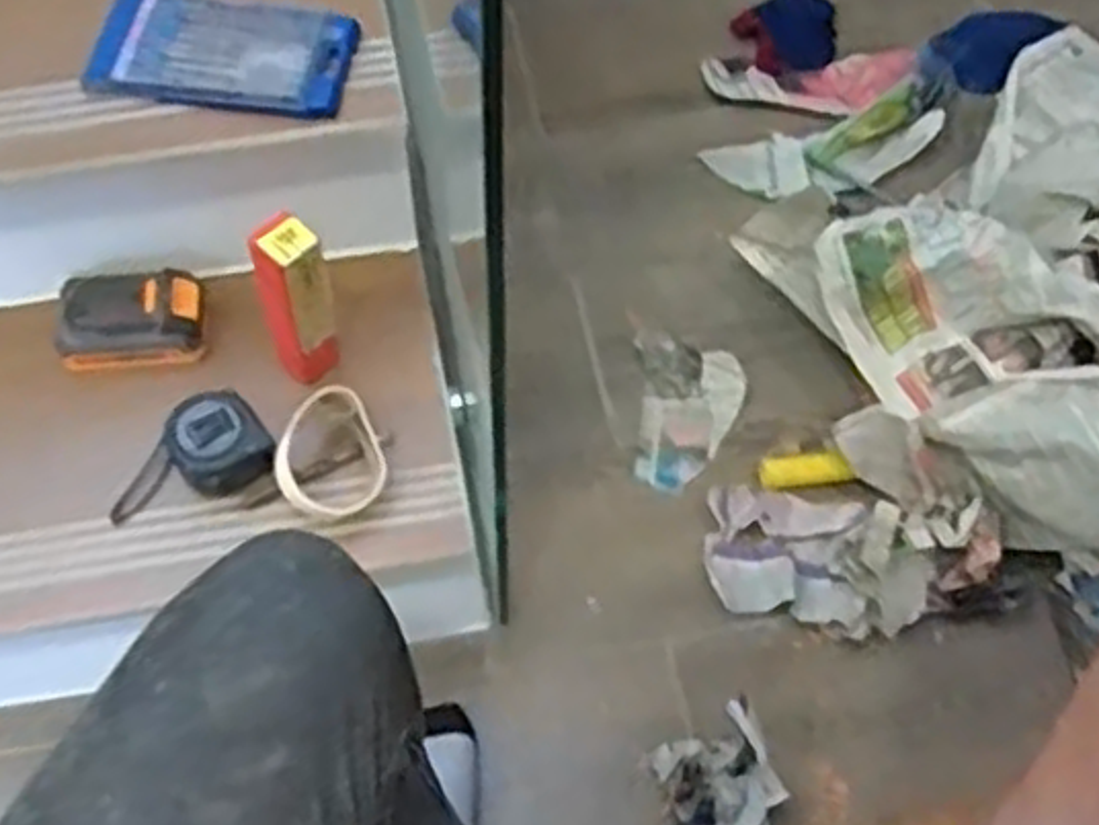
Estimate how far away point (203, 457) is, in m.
0.927
